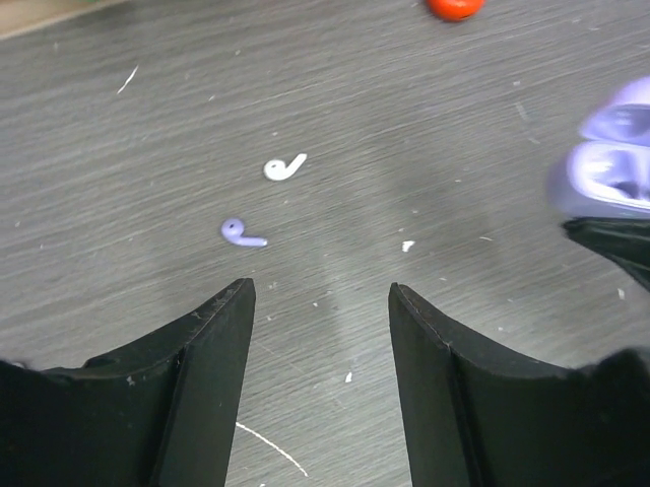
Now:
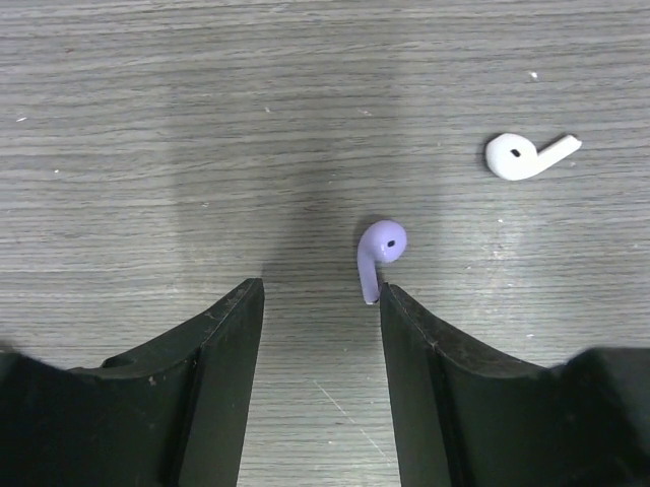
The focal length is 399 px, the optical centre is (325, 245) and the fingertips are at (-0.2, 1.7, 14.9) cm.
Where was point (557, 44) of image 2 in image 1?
[279, 118]
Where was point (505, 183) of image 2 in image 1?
[280, 183]
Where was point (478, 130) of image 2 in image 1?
[258, 163]
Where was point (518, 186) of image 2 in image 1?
[287, 183]
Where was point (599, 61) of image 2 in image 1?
[301, 120]
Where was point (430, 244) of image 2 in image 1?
[254, 224]
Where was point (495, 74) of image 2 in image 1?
[257, 138]
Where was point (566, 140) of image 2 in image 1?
[299, 156]
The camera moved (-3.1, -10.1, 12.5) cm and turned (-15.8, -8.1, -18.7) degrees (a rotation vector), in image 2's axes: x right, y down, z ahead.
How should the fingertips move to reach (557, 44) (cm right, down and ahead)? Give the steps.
Match in image 1: (279, 118)
Lens distortion: small
With the camera's turn undone = (279, 118) rotated by (15.8, 8.1, 18.7) degrees = (402, -17)
Parallax in x = 402 - 557 = -155 px
Pixels from centre = 402 - 325 = 77 px
Depth = (focal length × move right - pixels from centre × move ahead) / parallax = (399 × (-3.1) - 77 × 12.5) / (-155) = (-1236.9 - 962.5) / (-155) = -2199.4 / (-155) = 14.2 cm
Right of the camera ≈ 8.4 cm
Down from the camera ≈ -7.3 cm
Offset = (right, down, depth) - fingertips = (8.4, -7.3, 14.2) - (-0.2, 1.7, 14.9) = (8.6, -9.0, -0.7) cm
Between the fingers? no
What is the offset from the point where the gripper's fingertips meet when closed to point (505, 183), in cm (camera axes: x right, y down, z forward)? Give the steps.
Match in image 1: (280, 183)
Lens distortion: small
With the camera's turn undone = (280, 183) rotated by (15.8, 8.1, 18.7) degrees = (378, 61)
Parallax in x = 378 - 505 = -127 px
Pixels from centre = 378 - 325 = 53 px
Depth = (focal length × move right - pixels from centre × move ahead) / parallax = (399 × (-3.1) - 53 × 12.5) / (-127) = (-1236.9 - 662.5) / (-127) = -1899.4 / (-127) = 15.0 cm
Right of the camera = (x - centre x) × depth / focal length = (505 - 325) × 15.0 / 399 = 6.8 cm
Down from the camera = (y - centre y) × depth / focal length = (183 - 245) × 15.0 / 399 = -2.3 cm
Offset = (right, down, depth) - fingertips = (6.8, -2.3, 15.0) - (-0.2, 1.7, 14.9) = (7.0, -4.0, 0.1) cm
Between the fingers? no
